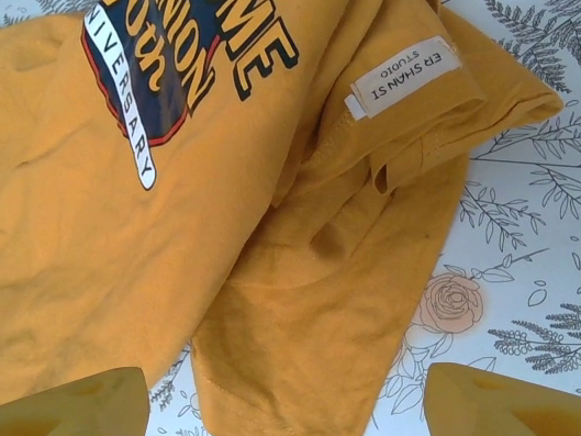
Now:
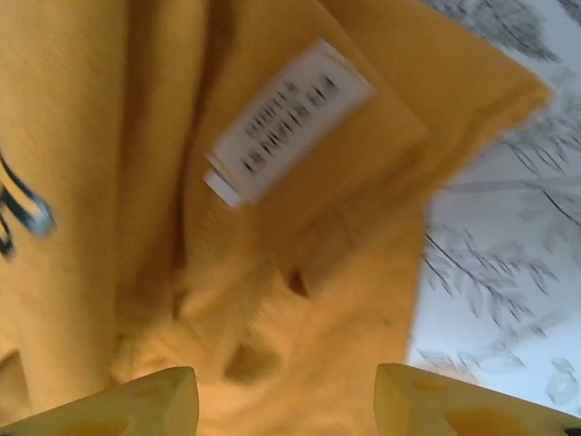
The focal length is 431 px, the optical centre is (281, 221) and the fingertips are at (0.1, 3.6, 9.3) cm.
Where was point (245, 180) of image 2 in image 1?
[370, 102]
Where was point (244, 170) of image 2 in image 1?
[372, 96]
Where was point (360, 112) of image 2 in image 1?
[451, 75]
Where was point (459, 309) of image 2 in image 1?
[477, 237]
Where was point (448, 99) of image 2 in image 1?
[500, 91]
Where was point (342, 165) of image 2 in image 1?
[433, 107]
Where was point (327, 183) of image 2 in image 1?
[421, 117]
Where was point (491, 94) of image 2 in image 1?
[526, 94]
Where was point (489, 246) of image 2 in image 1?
[505, 200]
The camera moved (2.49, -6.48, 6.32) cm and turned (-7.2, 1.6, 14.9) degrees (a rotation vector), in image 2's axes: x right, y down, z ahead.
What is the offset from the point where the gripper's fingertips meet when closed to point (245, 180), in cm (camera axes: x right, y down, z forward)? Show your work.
Same point in image 1: (370, 102)
Lens distortion: small
Without the rotation = (370, 102) rotated by (7.2, -1.6, -14.9) degrees = (319, 24)
Disparity in y = 24 - 180 = -156 px
Pixels from centre = 24 - 221 = -197 px
Depth = (focal length * move down - pixels from centre * move ahead) / disparity = (431 * (-6.48) - (-197) * 6.32) / (-156) = (-2792.88 - (-1245.04)) / (-156) = -1547.84 / (-156) = 9.9 cm
Right of the camera = (x - centre x) * depth / focal length = (245 - 281) * 9.9 / 431 = -0.8 cm
Down from the camera = (y - centre y) * depth / focal length = (180 - 221) * 9.9 / 431 = -0.9 cm
From the fingertips = (right, down, depth) - fingertips = (-0.8, -0.9, 9.9) - (0.1, 3.6, 9.3) = (-0.9, -4.5, 0.6) cm
Is that point where the fingertips would close? no
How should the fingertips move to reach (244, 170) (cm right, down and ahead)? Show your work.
Same point in image 1: (372, 96)
Lens distortion: small
Without the rotation = (372, 96) rotated by (7.2, -1.6, -14.9) degrees = (320, 17)
Disparity in y = 17 - 170 = -153 px
Pixels from centre = 17 - 221 = -204 px
Depth = (focal length * move down - pixels from centre * move ahead) / disparity = (431 * (-6.48) - (-204) * 6.32) / (-153) = (-2792.88 - (-1289.28)) / (-153) = -1503.6 / (-153) = 9.8 cm
Right of the camera = (x - centre x) * depth / focal length = (244 - 281) * 9.8 / 431 = -0.8 cm
Down from the camera = (y - centre y) * depth / focal length = (170 - 221) * 9.8 / 431 = -1.2 cm
From the fingertips = (right, down, depth) - fingertips = (-0.8, -1.2, 9.8) - (0.1, 3.6, 9.3) = (-0.9, -4.8, 0.5) cm
Is that point where the fingertips would close? no
